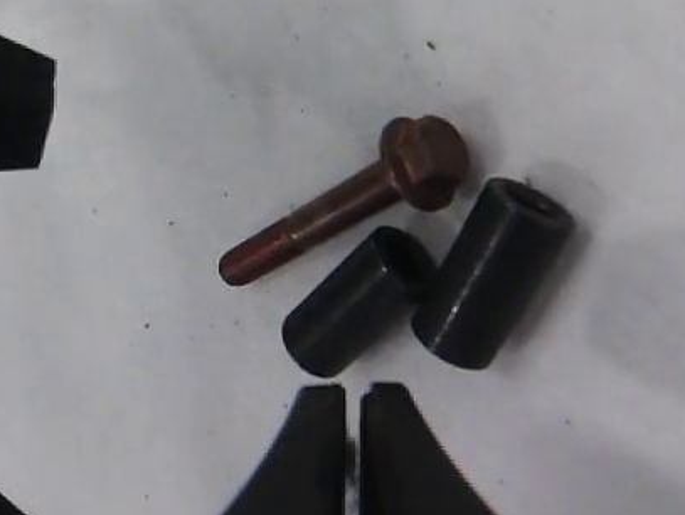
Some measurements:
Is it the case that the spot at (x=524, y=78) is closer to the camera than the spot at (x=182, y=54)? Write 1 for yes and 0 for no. 1
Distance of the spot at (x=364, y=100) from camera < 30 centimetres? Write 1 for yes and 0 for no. 1
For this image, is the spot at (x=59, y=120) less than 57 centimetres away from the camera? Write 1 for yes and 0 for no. 1
